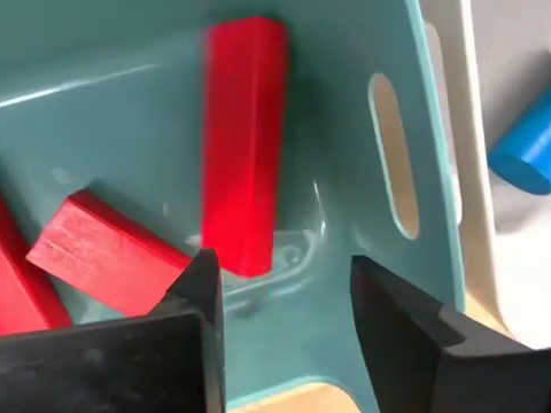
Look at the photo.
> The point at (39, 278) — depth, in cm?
15.0 centimetres
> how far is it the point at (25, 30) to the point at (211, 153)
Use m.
0.070 metres
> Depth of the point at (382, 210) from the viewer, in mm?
123 millimetres
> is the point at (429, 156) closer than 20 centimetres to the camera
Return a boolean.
true
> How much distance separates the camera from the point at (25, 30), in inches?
4.7 inches
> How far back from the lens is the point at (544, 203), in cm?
17.8 centimetres
